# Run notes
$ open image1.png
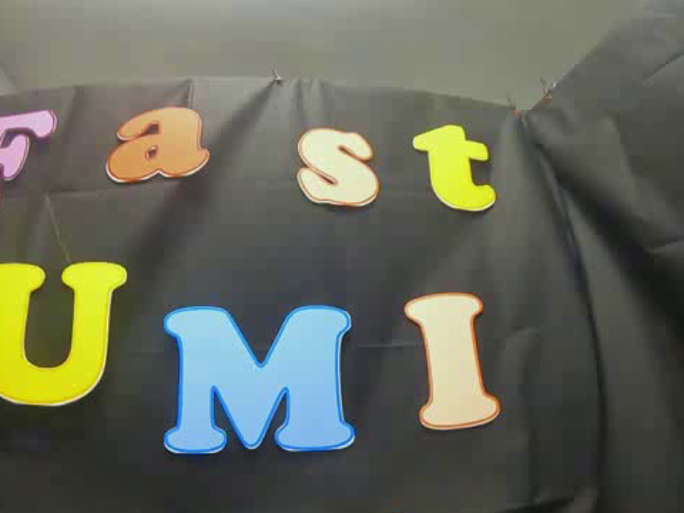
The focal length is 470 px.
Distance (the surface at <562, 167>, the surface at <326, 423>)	95.2 cm
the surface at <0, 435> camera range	64.5 cm
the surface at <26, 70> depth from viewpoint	222.3 cm
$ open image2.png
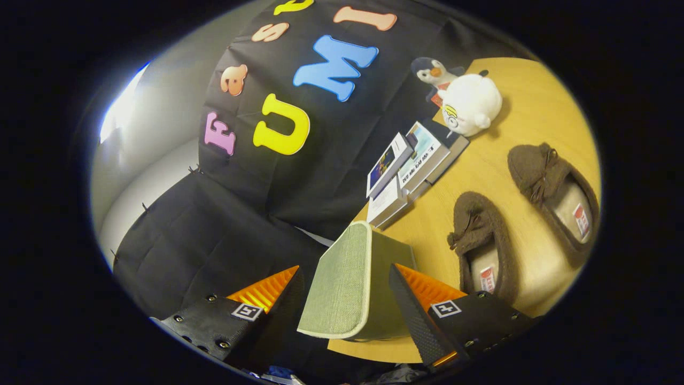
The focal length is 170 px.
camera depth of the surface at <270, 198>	107.8 cm
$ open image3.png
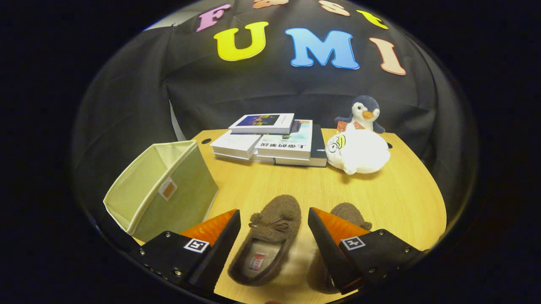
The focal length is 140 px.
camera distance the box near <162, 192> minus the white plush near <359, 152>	-14.9 cm
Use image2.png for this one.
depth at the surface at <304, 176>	94.3 cm
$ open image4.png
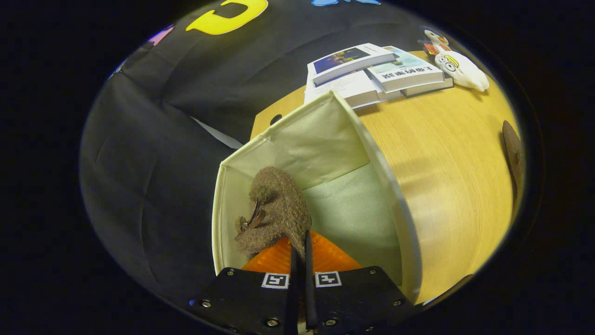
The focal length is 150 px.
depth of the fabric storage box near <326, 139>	17.9 cm
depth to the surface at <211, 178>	66.3 cm
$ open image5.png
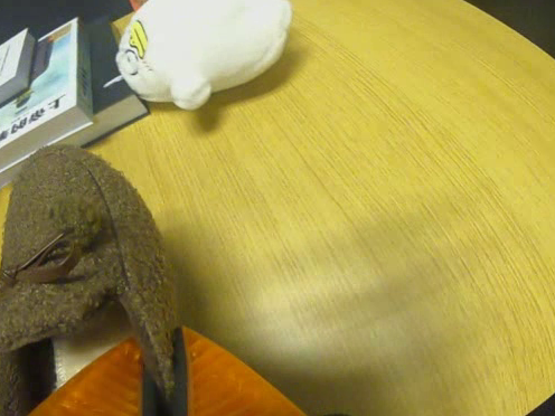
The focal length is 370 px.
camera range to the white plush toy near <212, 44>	29.7 cm
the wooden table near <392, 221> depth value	28.0 cm
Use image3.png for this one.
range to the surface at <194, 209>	24.5 cm
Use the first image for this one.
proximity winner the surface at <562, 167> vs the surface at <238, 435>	The surface at <238, 435>
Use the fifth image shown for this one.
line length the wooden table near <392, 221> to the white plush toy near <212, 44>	23.1 cm
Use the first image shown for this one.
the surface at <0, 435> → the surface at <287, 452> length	56.2 cm
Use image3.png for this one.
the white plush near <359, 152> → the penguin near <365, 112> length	17.3 cm
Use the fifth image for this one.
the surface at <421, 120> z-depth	31.3 cm
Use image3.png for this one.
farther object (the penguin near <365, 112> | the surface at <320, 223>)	The penguin near <365, 112>
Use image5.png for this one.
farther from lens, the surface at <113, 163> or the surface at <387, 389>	The surface at <113, 163>
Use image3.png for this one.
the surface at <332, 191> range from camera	31.5 cm
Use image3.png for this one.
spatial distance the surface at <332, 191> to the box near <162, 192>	36.1 cm
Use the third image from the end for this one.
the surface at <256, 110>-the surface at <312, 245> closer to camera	The surface at <312, 245>
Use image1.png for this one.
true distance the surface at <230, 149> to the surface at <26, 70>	230.2 cm
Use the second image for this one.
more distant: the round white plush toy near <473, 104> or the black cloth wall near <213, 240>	The black cloth wall
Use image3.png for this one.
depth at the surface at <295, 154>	39.0 cm
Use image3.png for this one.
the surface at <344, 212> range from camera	21.5 cm
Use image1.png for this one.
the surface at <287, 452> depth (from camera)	76.4 cm
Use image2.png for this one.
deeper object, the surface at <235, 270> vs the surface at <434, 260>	The surface at <235, 270>
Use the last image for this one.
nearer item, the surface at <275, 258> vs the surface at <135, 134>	The surface at <275, 258>
